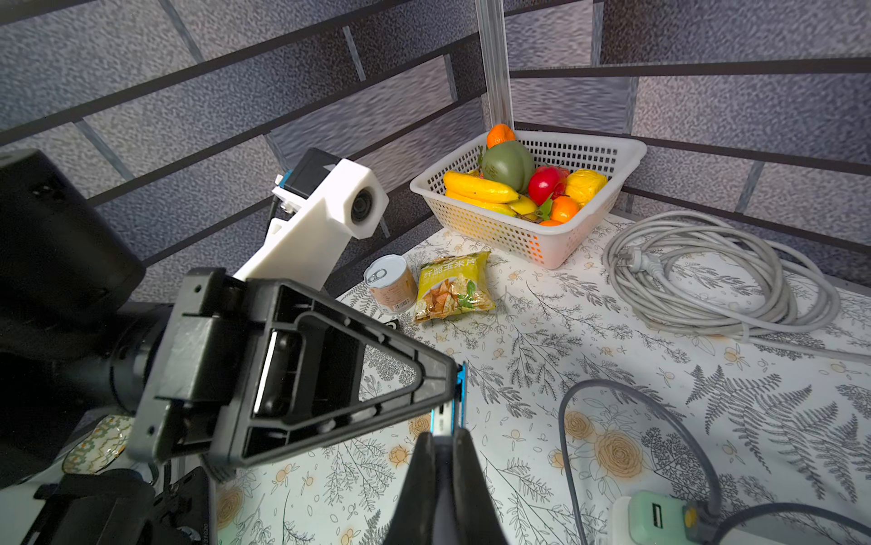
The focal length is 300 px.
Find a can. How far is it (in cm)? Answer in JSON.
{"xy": [388, 279], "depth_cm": 48.6}
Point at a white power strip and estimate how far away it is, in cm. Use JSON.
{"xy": [618, 521], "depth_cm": 24.4}
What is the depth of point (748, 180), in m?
0.414
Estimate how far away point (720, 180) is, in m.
0.440
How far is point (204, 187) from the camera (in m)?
0.454
